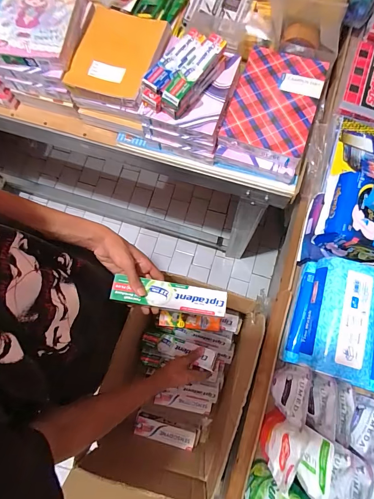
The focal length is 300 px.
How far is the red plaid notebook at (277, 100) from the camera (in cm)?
63.2
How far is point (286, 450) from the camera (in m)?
0.46
